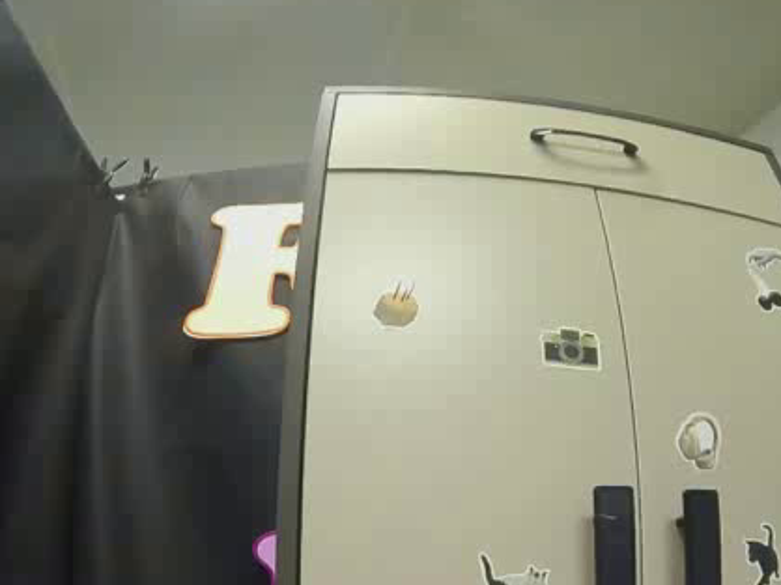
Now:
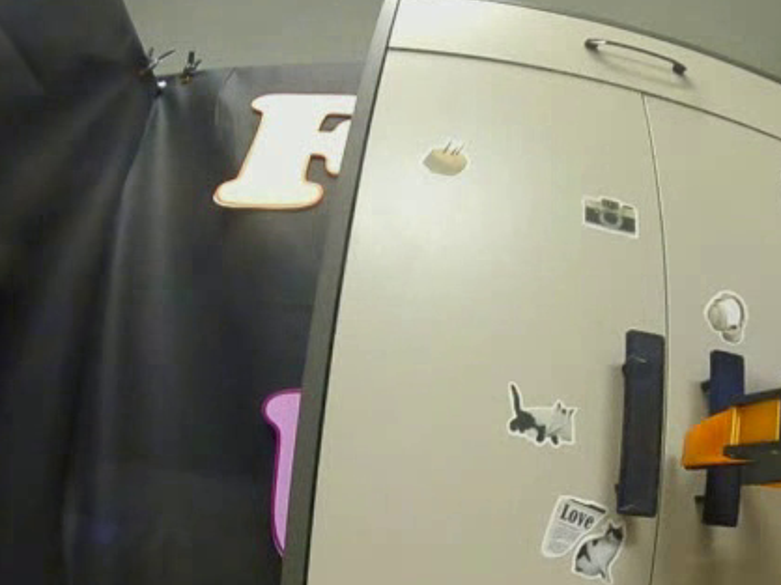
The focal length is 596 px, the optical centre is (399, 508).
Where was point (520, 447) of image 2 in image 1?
out of view
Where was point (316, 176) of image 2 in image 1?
[281, 298]
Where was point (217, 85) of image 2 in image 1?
[176, 196]
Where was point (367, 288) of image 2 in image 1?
[329, 462]
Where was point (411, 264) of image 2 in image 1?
[372, 434]
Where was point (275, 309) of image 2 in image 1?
[253, 445]
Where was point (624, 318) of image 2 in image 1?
[593, 468]
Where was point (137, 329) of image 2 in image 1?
[122, 467]
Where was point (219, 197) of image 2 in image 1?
[188, 327]
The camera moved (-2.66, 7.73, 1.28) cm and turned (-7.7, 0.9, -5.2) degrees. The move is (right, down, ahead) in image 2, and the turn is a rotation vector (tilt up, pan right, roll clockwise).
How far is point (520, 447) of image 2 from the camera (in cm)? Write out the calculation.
In image 1: out of view, so can't triangulate
Estimated depth: about 39.1 cm
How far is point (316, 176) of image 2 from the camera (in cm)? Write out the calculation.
In image 1: (281, 298)
Lens distortion: too large to triangulate
Estimated depth: about 73.2 cm
